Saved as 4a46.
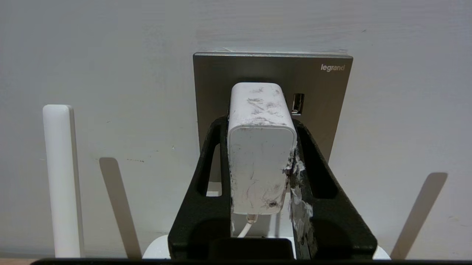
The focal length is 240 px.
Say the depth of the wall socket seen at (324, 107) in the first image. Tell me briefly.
5.9 inches.

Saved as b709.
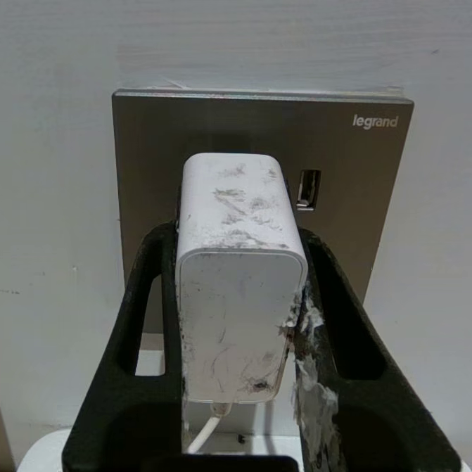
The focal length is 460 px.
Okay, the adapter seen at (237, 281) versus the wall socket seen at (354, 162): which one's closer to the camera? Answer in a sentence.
The nearer one is the adapter.

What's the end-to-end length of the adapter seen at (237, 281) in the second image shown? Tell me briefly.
Best guess, 2.7 inches.

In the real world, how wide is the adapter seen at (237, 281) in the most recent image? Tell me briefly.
Something like 1.1 inches.

